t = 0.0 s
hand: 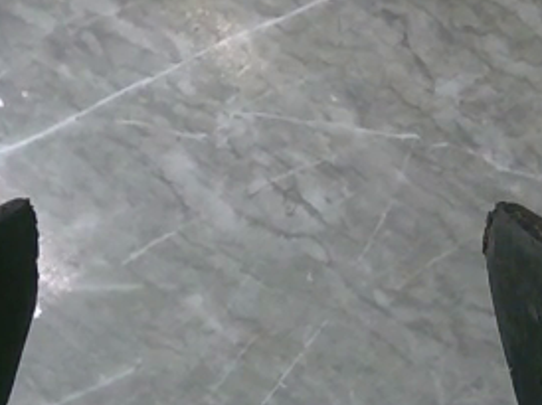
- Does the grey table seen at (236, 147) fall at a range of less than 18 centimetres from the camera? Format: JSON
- {"value": false}
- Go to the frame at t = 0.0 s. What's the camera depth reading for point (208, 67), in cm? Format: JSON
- {"value_cm": 39.3}
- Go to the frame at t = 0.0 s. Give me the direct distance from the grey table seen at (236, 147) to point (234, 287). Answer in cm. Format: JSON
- {"value_cm": 6.9}
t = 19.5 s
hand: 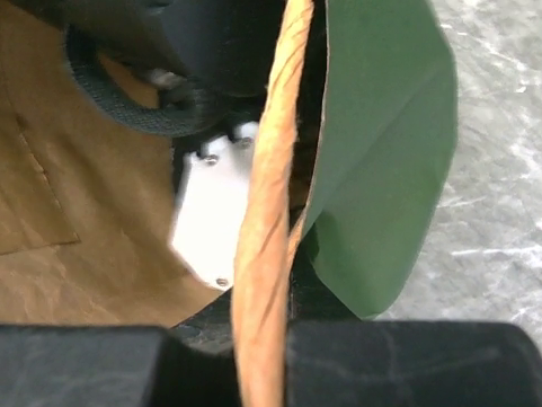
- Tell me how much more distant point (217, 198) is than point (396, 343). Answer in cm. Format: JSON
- {"value_cm": 17.5}
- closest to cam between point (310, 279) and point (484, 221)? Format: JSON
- {"value": "point (310, 279)"}
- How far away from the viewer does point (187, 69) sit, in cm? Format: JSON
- {"value_cm": 9.0}
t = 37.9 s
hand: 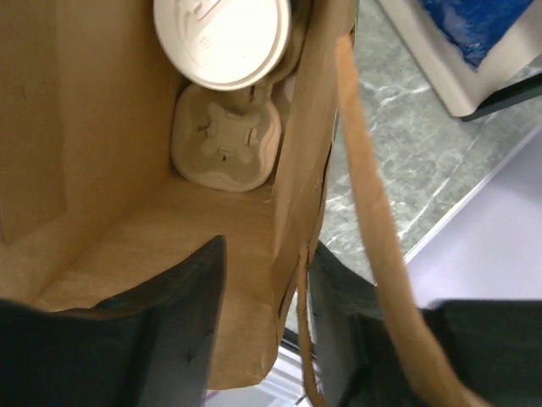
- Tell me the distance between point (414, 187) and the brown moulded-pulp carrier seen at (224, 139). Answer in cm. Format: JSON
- {"value_cm": 26.7}
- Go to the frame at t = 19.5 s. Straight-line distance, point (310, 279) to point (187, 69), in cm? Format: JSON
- {"value_cm": 5.4}
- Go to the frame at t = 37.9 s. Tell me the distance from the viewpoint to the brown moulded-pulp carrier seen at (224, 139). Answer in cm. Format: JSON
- {"value_cm": 30.0}
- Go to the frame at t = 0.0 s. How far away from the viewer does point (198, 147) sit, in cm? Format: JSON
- {"value_cm": 39.2}
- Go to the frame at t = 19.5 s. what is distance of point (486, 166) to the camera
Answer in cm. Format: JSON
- {"value_cm": 37.5}
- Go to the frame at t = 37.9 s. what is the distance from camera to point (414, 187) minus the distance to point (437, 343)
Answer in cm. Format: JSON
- {"value_cm": 40.5}
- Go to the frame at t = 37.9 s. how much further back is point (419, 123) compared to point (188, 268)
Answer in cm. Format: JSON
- {"value_cm": 30.0}
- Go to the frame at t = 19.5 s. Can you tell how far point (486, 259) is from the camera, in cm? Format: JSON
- {"value_cm": 38.3}
